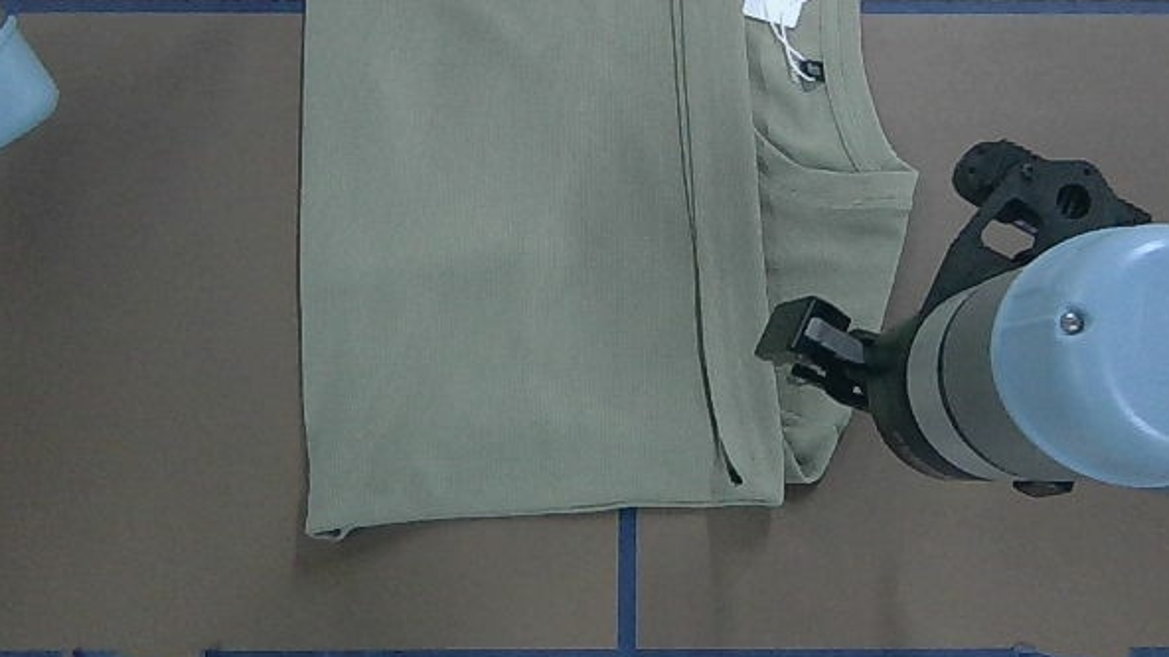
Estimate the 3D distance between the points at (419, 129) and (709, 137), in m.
0.180
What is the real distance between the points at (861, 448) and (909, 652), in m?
0.113
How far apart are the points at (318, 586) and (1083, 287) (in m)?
0.522
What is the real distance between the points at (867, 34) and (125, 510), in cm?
53.2
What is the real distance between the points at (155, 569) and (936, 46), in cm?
56.4
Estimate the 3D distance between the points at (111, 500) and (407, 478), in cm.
17.3
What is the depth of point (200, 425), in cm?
79.8
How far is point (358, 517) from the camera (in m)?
0.765
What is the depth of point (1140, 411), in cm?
38.9
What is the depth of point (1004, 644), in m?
0.763
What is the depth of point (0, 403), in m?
0.800
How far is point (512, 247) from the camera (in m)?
0.822
